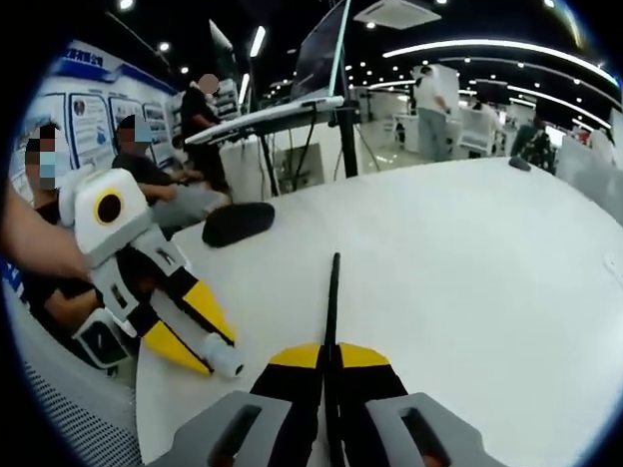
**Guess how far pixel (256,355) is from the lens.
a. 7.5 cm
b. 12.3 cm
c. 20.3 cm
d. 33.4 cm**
b

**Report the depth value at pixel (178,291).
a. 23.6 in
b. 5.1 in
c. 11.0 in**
b

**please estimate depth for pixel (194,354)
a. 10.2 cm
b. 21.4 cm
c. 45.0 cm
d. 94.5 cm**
a

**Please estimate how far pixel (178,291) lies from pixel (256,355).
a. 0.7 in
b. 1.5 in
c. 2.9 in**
c

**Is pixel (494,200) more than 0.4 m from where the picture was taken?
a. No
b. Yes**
a

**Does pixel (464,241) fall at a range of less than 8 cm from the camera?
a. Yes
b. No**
b

